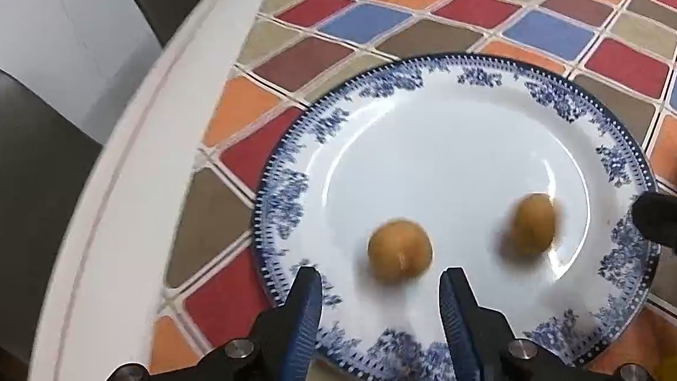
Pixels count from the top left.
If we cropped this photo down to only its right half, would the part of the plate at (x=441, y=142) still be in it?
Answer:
yes
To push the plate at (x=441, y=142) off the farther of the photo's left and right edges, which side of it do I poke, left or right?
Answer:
right
